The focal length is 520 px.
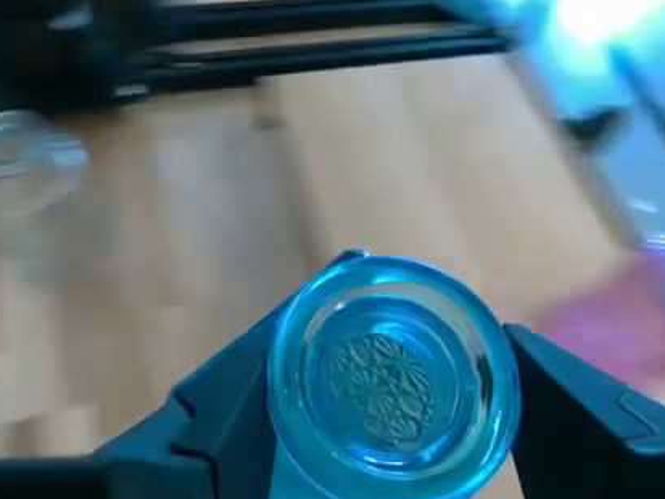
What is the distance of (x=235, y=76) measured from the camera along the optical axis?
411 millimetres

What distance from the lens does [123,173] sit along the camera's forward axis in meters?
0.363

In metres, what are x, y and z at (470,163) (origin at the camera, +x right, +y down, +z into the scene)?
(0.094, -0.059, 0.357)

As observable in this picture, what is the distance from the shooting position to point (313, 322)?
90 millimetres

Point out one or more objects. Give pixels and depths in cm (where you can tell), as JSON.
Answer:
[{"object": "clear vase", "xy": [13, 147]}, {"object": "teal-blue vase", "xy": [393, 395], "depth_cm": 8.8}, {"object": "wooden table", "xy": [231, 214], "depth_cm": 36.1}]

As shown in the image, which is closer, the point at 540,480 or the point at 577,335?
the point at 540,480

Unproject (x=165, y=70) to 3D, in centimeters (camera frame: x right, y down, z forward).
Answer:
(-12.6, -13.5, 39.5)

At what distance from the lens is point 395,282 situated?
0.308 ft

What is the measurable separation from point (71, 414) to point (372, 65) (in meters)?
0.305

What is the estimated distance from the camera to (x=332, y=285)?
92 millimetres

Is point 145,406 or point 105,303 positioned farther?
point 105,303

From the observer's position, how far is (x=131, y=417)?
0.947ft

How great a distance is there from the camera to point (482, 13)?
1.491 feet

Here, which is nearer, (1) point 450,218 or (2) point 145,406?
(2) point 145,406

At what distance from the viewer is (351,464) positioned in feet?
0.267

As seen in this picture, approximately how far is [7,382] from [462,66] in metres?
0.373

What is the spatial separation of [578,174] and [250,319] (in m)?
0.248

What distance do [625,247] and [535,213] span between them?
0.221 feet
